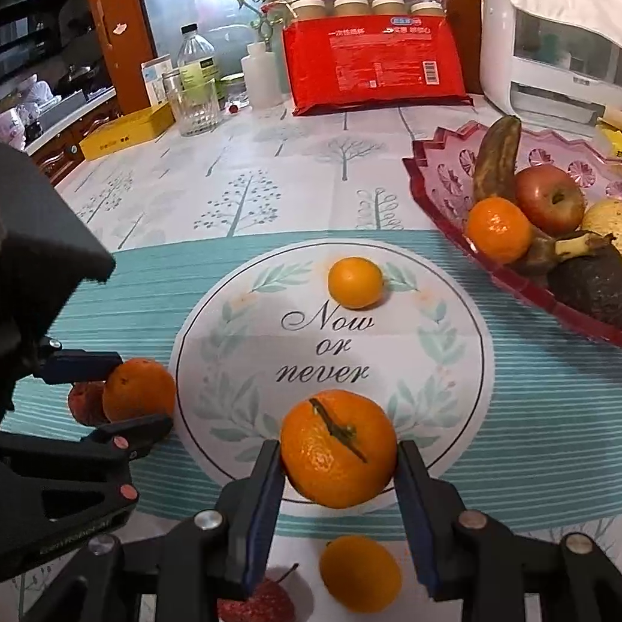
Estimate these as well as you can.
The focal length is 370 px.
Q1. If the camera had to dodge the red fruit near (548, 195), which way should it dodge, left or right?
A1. Left

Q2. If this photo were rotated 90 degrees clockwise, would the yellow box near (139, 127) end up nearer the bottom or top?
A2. Top

